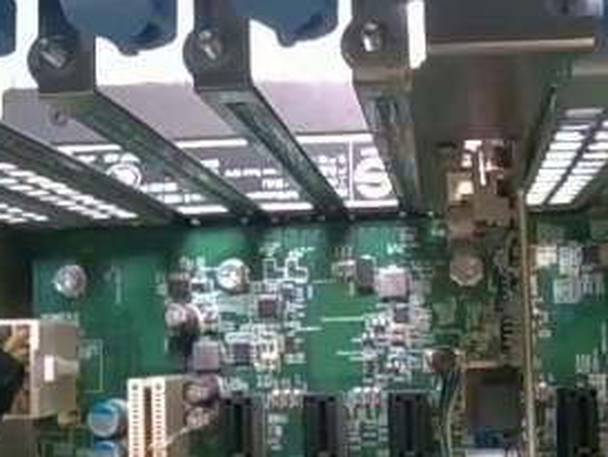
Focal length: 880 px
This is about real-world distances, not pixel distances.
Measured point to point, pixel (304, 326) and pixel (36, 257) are 71 mm apart.
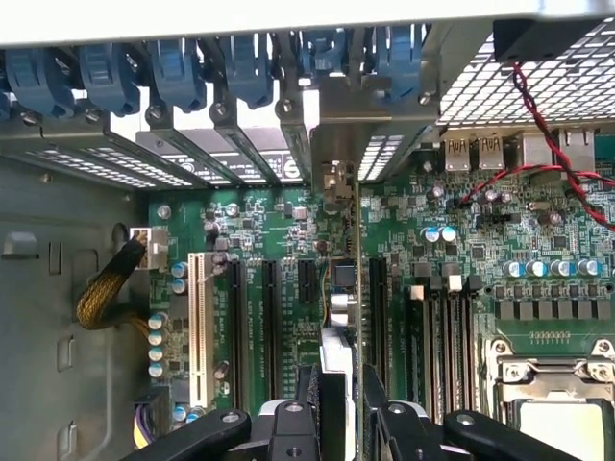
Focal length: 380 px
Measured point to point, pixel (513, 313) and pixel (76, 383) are 225 mm apart.
